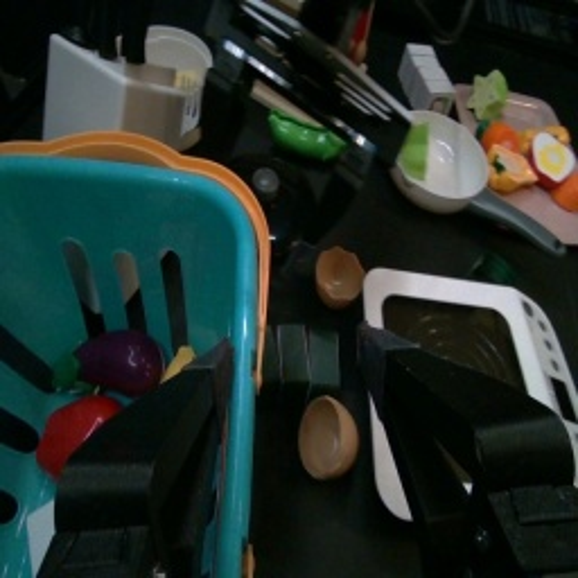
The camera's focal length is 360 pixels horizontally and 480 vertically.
Depth comparison between pixel (82,366) and pixel (488,208): which is farther?
Pixel (488,208).
State how much farther from the camera pixel (172,50) is than pixel (500,475).
434 millimeters.
Give me the range from the camera to pixel (531,461).
71 millimeters.
Let me check the distance from pixel (531,461) to pixel (172,50).
563 millimeters.
Is pixel (497,177) more in the foreground than pixel (495,497)? (Y/N)
N.
